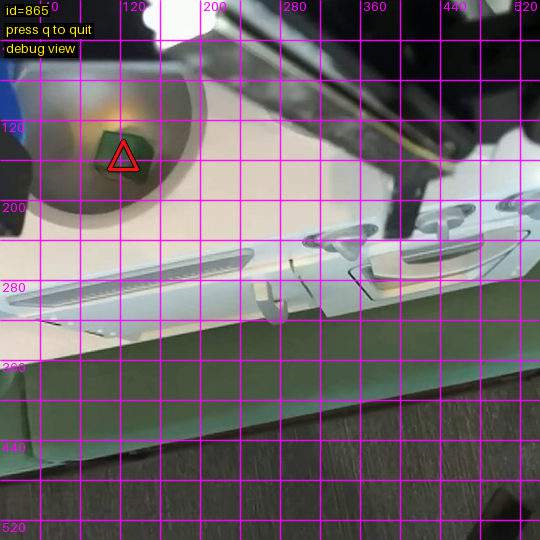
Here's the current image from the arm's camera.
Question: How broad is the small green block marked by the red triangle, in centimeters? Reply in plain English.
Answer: The physical width of the small green block marked by the red triangle comes out to 4.3 cm.

